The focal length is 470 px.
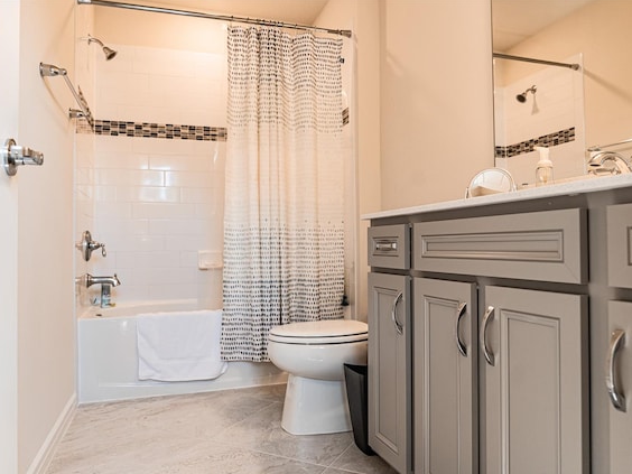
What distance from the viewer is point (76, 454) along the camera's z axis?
72.1 inches

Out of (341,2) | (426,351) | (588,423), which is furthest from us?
(341,2)

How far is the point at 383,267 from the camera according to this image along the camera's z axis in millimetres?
1607

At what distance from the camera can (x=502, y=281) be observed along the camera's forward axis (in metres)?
1.08

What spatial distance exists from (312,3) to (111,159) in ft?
5.67

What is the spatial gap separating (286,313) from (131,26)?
2.28 meters

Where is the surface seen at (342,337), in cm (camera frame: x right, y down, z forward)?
(11, 42, 198)

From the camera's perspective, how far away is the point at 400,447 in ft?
4.73

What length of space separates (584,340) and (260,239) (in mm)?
1895

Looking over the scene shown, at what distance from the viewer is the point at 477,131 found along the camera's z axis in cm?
198

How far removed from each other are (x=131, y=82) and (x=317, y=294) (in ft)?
6.59

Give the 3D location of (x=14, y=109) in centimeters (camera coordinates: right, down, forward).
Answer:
(-55, -23, 85)

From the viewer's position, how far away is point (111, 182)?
3.22 meters

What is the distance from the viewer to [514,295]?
102cm

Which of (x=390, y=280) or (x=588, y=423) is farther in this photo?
(x=390, y=280)

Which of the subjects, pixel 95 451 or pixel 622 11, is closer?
pixel 622 11

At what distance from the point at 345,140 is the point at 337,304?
0.95 meters

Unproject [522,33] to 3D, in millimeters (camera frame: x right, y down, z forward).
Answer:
(764, -754, 1749)

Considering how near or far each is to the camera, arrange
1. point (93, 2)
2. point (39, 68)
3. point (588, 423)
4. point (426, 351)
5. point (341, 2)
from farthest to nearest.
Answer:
point (341, 2) > point (93, 2) > point (39, 68) > point (426, 351) > point (588, 423)

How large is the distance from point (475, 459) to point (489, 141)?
1.26 meters

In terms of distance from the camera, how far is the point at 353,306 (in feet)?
8.84

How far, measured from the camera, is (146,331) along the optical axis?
2532 millimetres

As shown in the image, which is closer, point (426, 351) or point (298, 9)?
point (426, 351)
